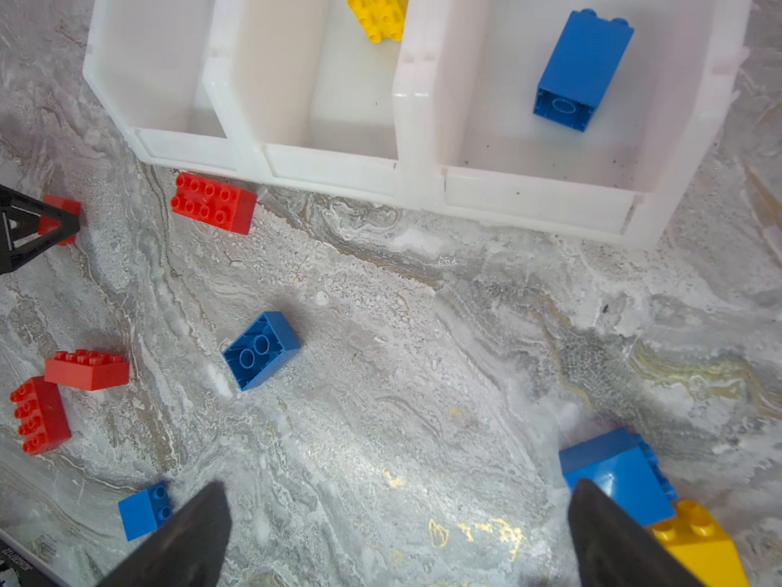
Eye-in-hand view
(1) If the camera fired its flash, would the blue brick at column 146, row 513 catch less of that light than the yellow lego at column 694, row 538?
A: yes B: no
Solution: A
(2) Once the picture is rotated 180 degrees, which would have the larger top-origin y pixel value, the blue brick at column 146, row 513 or the blue lego at column 594, row 40?
A: the blue lego B: the blue brick
Solution: A
(3) If the blue brick at column 146, row 513 and the blue lego at column 594, row 40 traded places, would the blue brick at column 146, row 513 then be on the right or left of the blue lego at column 594, row 40 in the photo?
A: right B: left
Solution: A
(4) Which half of the photo should I crop off to keep the yellow lego at column 694, row 538, left or right?
A: left B: right
Solution: A
(5) Which direction in the camera image, right or left, would you advise sending the gripper so it ends up nearer the yellow lego at column 694, row 538?
A: right B: left
Solution: A
(6) Is the x-value of the blue brick at column 146, row 513 larger than that of the blue lego at column 594, row 40 in the image?
A: yes B: no
Solution: B
